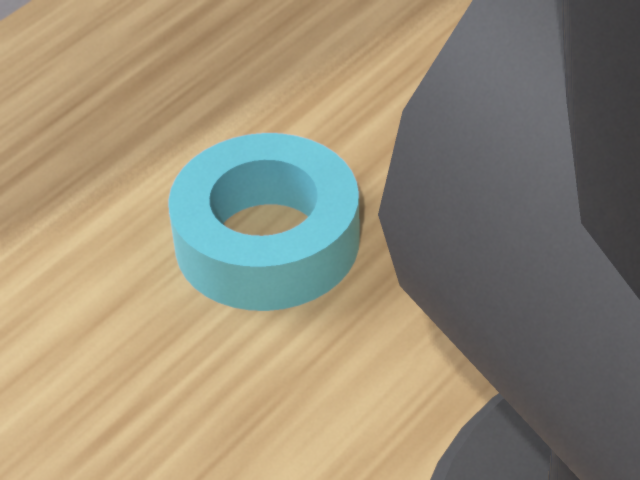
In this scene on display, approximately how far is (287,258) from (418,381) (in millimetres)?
51

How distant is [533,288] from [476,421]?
0.121 metres

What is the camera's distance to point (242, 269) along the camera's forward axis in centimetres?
42.0

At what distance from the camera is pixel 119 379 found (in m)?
0.416

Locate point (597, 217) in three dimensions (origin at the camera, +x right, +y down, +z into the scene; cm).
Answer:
(4.2, -0.3, 22.7)

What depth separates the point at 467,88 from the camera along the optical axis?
253 millimetres

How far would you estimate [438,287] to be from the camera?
270mm

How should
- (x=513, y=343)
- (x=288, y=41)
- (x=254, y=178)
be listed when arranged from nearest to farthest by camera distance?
(x=513, y=343) → (x=254, y=178) → (x=288, y=41)

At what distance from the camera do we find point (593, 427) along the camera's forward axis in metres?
0.239

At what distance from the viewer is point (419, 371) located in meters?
0.414

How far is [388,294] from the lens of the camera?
43.5 cm

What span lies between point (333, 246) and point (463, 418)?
63mm

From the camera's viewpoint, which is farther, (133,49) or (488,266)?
(133,49)

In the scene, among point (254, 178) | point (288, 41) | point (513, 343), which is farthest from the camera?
point (288, 41)

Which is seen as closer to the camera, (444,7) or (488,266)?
(488,266)

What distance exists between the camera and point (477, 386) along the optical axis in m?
0.410

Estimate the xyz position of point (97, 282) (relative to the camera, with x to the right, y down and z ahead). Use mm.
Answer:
(-66, 13, 442)

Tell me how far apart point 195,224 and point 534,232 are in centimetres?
20.3

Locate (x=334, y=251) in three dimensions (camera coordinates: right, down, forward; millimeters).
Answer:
(4, 3, 427)

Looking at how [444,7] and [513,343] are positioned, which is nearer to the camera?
[513,343]

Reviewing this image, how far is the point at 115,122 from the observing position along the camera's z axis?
49.2cm

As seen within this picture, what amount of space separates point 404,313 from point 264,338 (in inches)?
1.62

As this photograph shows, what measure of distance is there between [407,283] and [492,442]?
0.263ft
